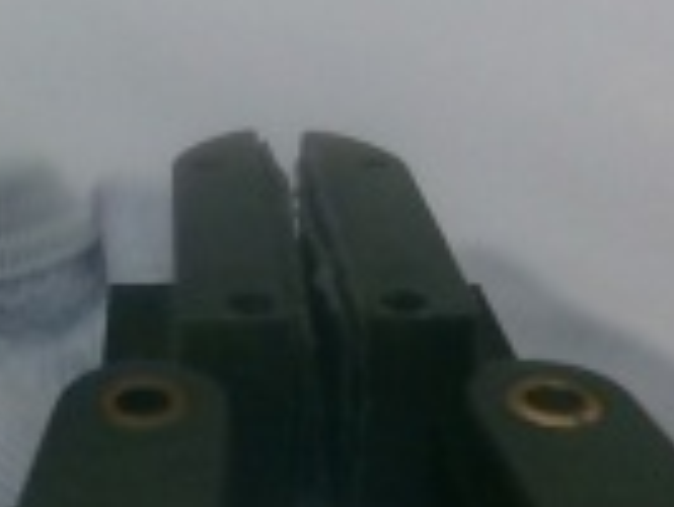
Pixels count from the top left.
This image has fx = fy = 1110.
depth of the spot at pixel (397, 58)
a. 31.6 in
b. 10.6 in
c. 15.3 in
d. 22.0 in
b
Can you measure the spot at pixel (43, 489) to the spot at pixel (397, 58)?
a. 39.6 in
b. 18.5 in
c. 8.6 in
c
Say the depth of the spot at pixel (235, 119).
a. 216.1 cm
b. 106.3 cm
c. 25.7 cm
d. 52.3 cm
c
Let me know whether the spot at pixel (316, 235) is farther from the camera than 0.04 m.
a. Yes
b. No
a
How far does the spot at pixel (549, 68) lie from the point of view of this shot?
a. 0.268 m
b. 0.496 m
a
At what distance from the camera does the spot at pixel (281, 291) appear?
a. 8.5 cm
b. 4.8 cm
a
